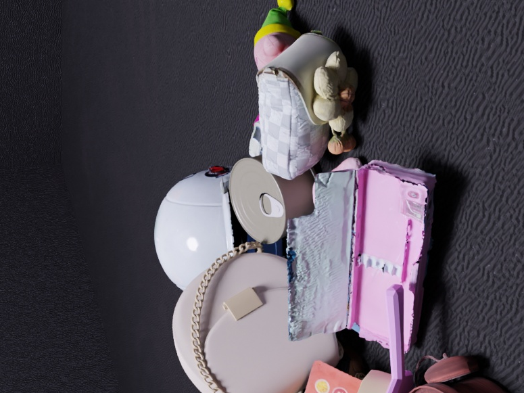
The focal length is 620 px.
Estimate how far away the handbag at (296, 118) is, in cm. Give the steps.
Opposite edges: (307, 33), (287, 179)
Physical size ≈ 18.7 cm
Size in the image = √((307 - 287)² + (179 - 33)²) = 147 px
Distance = focal length × physical size / size in the image = 620 × 18.7 / 147 = 78.9 cm
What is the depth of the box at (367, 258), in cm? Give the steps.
Opposite edges: (385, 161), (385, 348)
Physical size ≈ 21.0 cm
Size in the image = 348 - 161 = 187 px
Distance = focal length × physical size / size in the image = 620 × 21.0 / 187 = 69.6 cm
